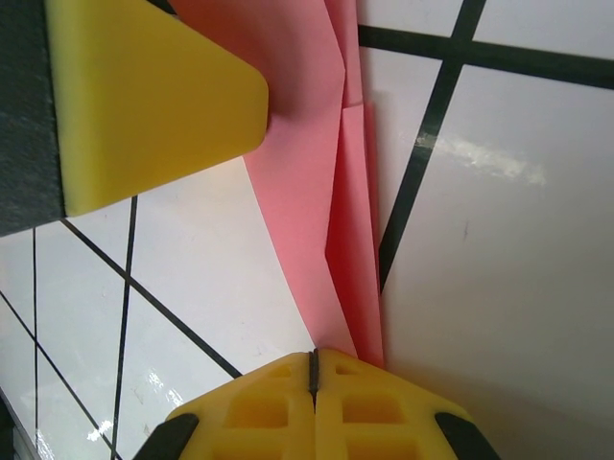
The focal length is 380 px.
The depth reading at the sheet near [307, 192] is 8.8 cm.
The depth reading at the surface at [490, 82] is 6.5 cm.
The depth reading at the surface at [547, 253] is 6.4 cm.
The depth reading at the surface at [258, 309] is 10.9 cm.
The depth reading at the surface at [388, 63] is 7.6 cm.
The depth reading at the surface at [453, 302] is 7.5 cm.
